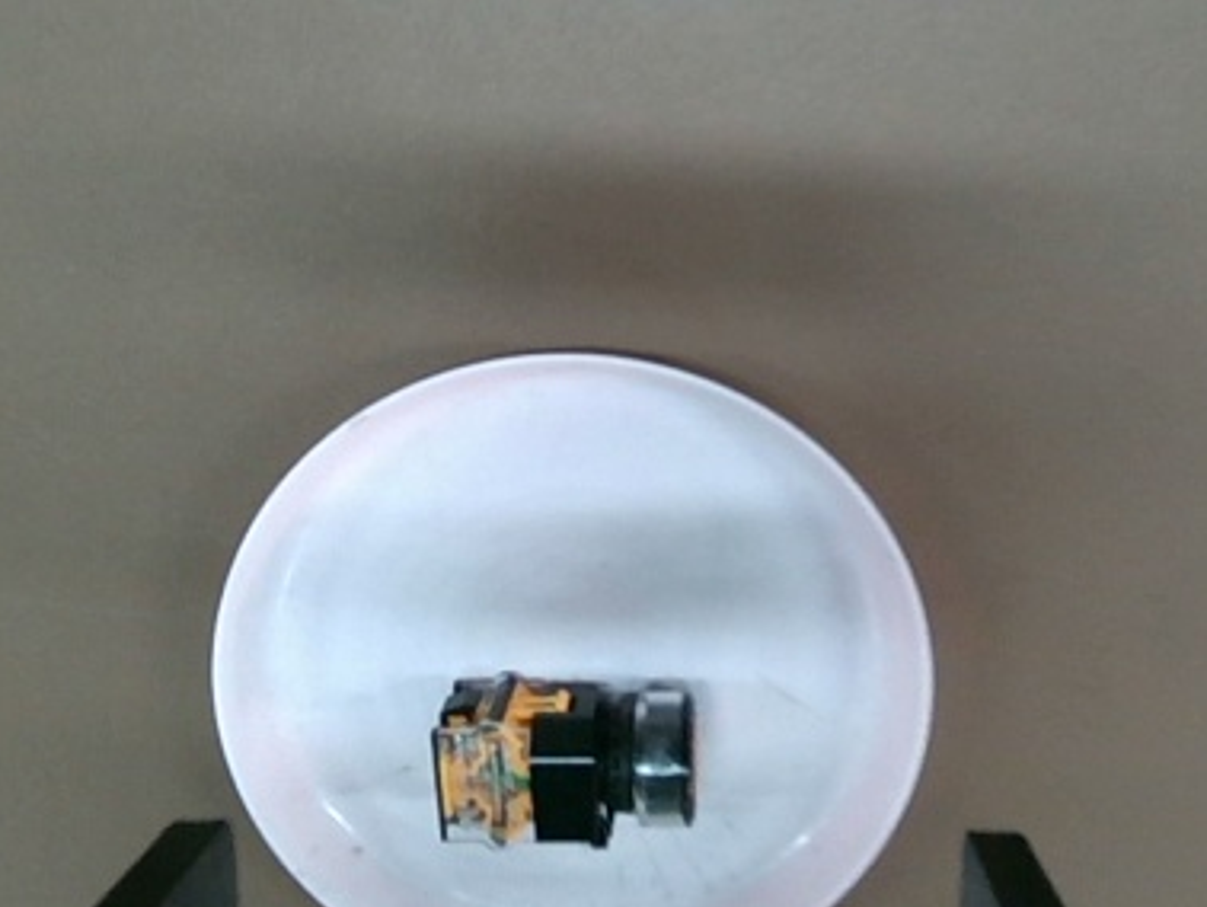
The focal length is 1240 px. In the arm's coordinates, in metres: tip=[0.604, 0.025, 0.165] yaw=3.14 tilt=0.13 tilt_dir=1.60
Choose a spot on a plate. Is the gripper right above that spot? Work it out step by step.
Plate: pixel (585, 503)
Going straight down, the gripper lands at: (639, 490)
Offset right in the image ≈ -0.014 m
Offset up in the image ≈ -0.003 m
Image right, in the arm's axes = (cos(yaw), sin(yaw)) = (cos(3.14), sin(3.14)) = (-1.000, 0.002)
Image up, in the arm's axes = (-sin(yaw), cos(yaw)) = (-0.002, -1.000)
Move = offset right × image right + offset up × image up = -0.014 × (-1.000, 0.002) + (-0.003) × (-0.002, -1.000) = (0.014, 0.003) m
Target = tip + move = (0.604, 0.025) + (0.014, 0.003) = (0.618, 0.028) m
Distance to move = √(0.014² + 0.003²) = 0.014 m
Lined up (within 0.02 m)? 0.014 < 0.02, so yes
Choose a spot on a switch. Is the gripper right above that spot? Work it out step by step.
Switch: pixel (541, 764)
Going straight down, the gripper lands at: (639, 490)
Offset right in the image ≈ -0.025 m
Offset up in the image ≈ -0.063 m
Image right, in the arm's axes = (cos(yaw), sin(yaw)) = (cos(3.14), sin(3.14)) = (-1.000, 0.002)
Image up, in the arm's axes = (-sin(yaw), cos(yaw)) = (-0.002, -1.000)
Move = offset right × image right + offset up × image up = -0.025 × (-1.000, 0.002) + (-0.063) × (-0.002, -1.000) = (0.025, 0.063) m
Target = tip + move = (0.604, 0.025) + (0.025, 0.063) = (0.629, 0.088) m
Distance to move = √(0.025² + 0.063²) = 0.068 m
Lined up (within 0.02 m)? 0.068 ≥ 0.02, so no
